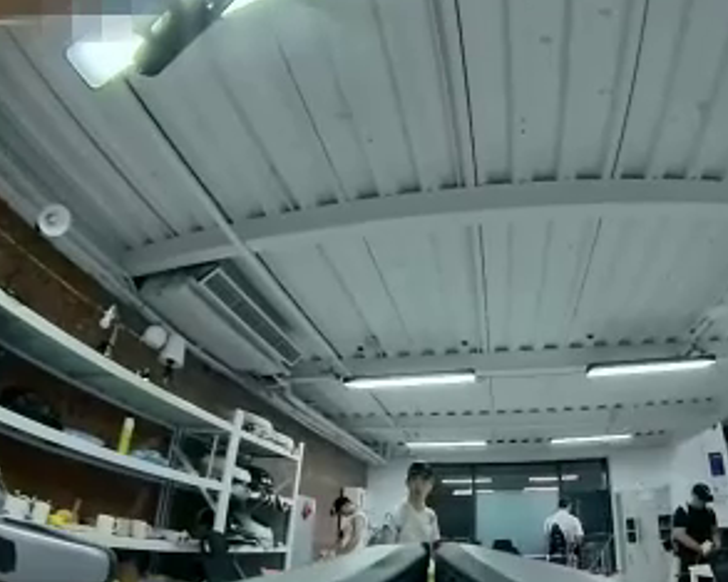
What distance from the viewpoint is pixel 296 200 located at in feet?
7.90

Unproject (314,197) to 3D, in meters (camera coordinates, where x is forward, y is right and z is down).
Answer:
(2.377, -0.308, -0.572)

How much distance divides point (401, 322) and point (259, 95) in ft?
7.17

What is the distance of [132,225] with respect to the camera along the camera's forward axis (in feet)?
8.96

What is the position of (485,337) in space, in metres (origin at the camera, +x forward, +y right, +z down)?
(3.461, 1.155, 0.421)

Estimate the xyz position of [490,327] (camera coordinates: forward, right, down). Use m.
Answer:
(3.322, 1.153, 0.310)

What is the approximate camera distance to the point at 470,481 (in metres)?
5.44

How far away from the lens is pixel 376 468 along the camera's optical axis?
5886 mm

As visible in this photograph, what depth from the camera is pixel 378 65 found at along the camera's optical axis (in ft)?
5.50

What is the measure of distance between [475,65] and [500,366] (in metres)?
2.77

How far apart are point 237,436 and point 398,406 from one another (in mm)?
2987

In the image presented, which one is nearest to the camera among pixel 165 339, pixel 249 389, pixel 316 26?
pixel 316 26

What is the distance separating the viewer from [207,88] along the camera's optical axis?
1845mm

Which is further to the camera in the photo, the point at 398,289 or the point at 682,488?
the point at 682,488

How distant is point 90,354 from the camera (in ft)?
6.13

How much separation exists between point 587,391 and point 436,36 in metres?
4.51

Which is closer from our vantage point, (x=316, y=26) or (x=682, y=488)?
(x=316, y=26)

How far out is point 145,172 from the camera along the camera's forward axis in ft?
7.62

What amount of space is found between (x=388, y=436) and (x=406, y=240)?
4.10m

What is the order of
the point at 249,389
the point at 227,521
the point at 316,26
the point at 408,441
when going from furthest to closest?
the point at 408,441, the point at 249,389, the point at 227,521, the point at 316,26

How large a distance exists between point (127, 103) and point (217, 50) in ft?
1.98

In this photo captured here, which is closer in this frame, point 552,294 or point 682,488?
point 552,294

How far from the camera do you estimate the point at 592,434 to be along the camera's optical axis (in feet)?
15.60
